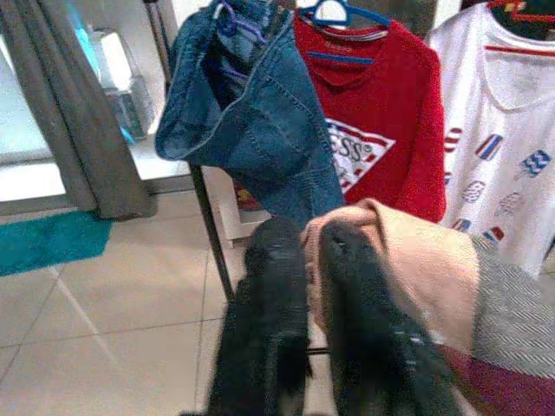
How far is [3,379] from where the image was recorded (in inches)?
42.11

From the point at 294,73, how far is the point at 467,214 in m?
0.539

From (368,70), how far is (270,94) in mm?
154

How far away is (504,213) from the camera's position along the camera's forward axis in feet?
2.447

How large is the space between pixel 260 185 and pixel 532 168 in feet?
1.731

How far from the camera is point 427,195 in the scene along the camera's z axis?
55.4 centimetres

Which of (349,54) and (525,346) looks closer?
(525,346)

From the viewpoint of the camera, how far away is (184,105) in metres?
0.570

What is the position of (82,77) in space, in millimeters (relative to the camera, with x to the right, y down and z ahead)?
(-723, -484, 1275)

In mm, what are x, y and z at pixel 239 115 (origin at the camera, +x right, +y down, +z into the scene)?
(-62, -144, 539)

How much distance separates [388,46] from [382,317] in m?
0.518

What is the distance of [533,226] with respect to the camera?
0.695 meters

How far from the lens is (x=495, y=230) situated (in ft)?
2.567

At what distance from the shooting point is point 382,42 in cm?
50.0

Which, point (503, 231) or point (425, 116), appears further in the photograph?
point (503, 231)

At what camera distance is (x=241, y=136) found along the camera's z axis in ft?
1.885

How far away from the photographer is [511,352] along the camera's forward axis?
9.8cm

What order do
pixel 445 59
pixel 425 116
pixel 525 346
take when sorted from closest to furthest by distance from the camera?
1. pixel 525 346
2. pixel 425 116
3. pixel 445 59

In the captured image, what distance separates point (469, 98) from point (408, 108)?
0.824 feet

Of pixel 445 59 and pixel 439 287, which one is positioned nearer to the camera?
pixel 439 287

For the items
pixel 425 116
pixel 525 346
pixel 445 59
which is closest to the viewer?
pixel 525 346

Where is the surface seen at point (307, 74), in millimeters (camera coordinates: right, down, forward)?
(38, -188, 489)

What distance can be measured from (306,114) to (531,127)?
0.431 metres
